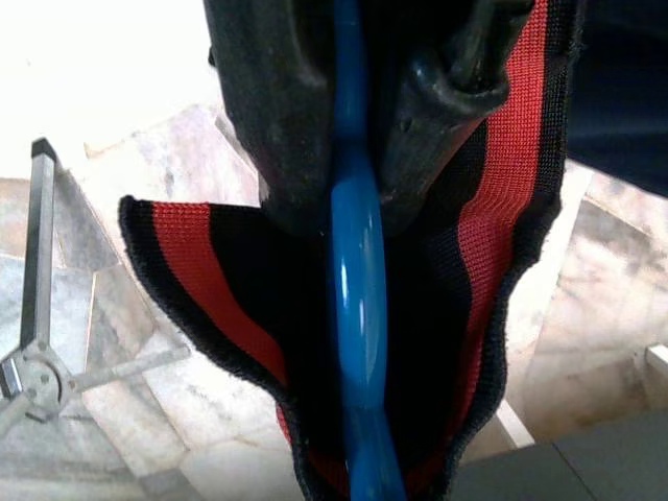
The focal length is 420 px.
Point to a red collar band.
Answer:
[188,271]

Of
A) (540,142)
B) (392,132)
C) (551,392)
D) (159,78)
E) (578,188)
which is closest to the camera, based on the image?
(392,132)

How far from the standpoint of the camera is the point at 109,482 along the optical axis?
36.33 inches

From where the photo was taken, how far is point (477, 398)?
0.079 m

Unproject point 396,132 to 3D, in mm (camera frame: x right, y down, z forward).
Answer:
(10, -19, 65)

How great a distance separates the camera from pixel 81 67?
0.614 m

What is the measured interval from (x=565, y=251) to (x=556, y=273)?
5.6 centimetres

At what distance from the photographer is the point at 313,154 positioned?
0.065m

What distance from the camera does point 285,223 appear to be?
0.087m

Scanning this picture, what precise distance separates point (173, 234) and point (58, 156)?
0.727 metres

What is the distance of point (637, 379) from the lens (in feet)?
3.443

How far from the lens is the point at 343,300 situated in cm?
7.2

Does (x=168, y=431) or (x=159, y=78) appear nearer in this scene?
(x=159, y=78)

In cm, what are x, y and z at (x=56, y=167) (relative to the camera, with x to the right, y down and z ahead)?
(-45.0, -14.1, 66.6)

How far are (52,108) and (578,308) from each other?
1104 mm

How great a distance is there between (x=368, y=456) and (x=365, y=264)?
0.112ft

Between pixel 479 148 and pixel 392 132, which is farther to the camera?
pixel 479 148

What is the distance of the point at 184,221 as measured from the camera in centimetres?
8.0

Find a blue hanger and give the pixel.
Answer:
(356, 314)
